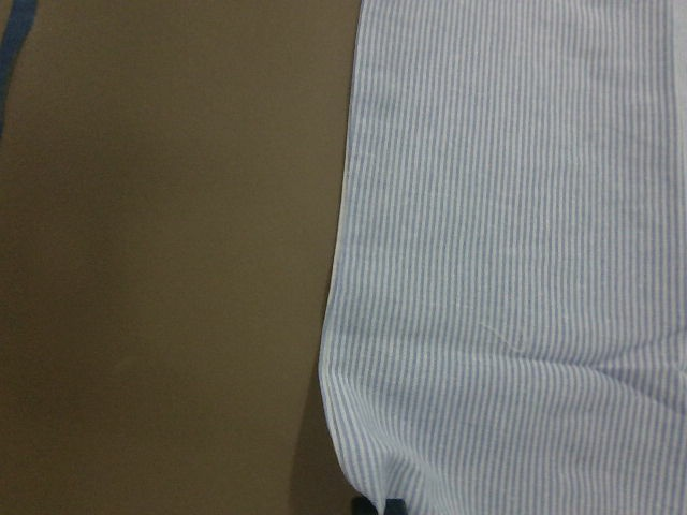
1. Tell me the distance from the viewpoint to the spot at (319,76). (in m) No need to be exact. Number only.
0.21
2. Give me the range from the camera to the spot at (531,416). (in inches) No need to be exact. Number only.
7
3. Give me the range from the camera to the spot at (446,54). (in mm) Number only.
209
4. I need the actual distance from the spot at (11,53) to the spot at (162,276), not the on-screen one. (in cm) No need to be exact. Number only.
11
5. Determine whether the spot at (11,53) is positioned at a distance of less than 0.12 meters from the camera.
nope
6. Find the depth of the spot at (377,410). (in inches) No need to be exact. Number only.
7
